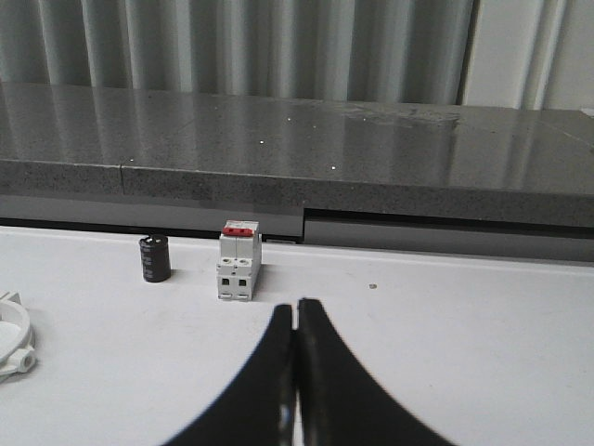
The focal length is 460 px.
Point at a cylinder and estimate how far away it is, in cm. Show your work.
Pixel: (153, 245)
Edge pixels: (152, 235), (157, 282)
Size in the image = sqrt((157 - 152)^2 + (282 - 235)^2) = 47 px
Physical size ≈ 5.3 cm
Depth = focal length * physical size / size in the image = 460 * 5.3 / 47 = 51.9 cm
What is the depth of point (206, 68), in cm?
107.9
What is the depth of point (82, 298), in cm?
47.7
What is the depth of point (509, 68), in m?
1.01
